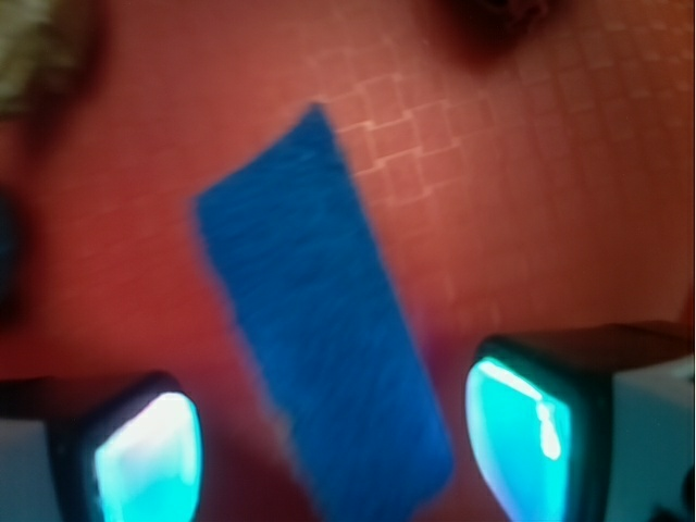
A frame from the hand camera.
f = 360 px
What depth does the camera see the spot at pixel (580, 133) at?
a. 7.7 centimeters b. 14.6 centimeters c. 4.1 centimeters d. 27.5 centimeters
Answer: a. 7.7 centimeters
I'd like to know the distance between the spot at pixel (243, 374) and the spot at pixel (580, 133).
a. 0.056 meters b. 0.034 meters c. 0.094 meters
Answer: c. 0.094 meters
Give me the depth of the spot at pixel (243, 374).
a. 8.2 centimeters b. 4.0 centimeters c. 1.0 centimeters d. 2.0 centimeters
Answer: a. 8.2 centimeters
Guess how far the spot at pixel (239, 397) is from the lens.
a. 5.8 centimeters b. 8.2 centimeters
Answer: b. 8.2 centimeters
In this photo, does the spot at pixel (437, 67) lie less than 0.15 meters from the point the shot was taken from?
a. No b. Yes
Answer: b. Yes
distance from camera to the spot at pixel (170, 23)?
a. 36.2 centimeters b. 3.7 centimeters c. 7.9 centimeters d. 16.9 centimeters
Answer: c. 7.9 centimeters
